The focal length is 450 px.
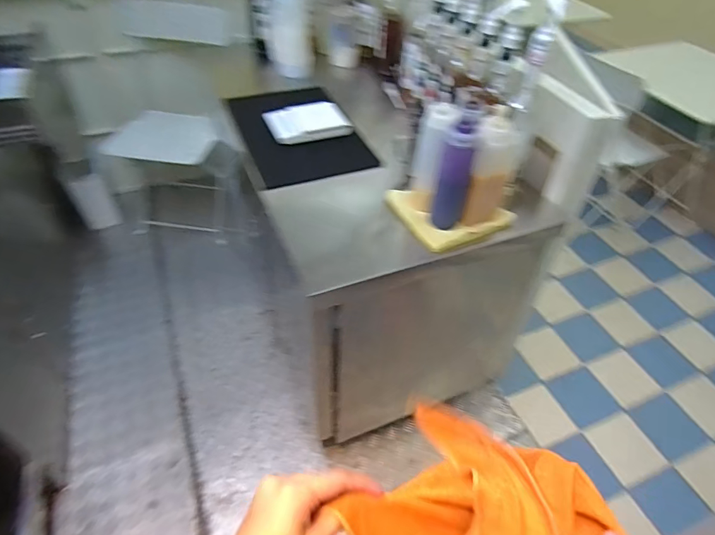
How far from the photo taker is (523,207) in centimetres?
104.4

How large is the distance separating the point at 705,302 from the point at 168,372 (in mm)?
2055

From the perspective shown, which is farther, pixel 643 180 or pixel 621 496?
pixel 643 180

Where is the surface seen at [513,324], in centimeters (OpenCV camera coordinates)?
(51.8, 18.8, 148.3)

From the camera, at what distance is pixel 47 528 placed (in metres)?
1.254

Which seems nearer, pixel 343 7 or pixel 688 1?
pixel 343 7

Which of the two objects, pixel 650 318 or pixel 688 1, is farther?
pixel 688 1

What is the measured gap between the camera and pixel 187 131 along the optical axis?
1.870 meters

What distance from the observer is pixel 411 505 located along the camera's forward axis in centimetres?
36.4

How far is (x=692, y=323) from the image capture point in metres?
1.756

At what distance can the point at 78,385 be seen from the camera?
1.526m

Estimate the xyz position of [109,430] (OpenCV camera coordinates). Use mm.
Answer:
(-769, 506, 1425)

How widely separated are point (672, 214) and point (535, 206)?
147.7cm

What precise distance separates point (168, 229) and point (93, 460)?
3.168 ft

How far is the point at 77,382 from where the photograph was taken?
60.42 inches

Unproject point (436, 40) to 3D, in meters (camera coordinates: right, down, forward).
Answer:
(0.197, -0.569, 1.111)

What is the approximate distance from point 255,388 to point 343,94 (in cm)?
102.2

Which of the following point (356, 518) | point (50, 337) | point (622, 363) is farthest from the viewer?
point (622, 363)

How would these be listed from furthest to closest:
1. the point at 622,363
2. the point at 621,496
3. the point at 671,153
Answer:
the point at 671,153
the point at 622,363
the point at 621,496

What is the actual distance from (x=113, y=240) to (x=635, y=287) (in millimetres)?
2240

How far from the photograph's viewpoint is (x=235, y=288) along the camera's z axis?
6.047 feet

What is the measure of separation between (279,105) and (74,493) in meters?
1.242

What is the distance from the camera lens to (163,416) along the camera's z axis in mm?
1496
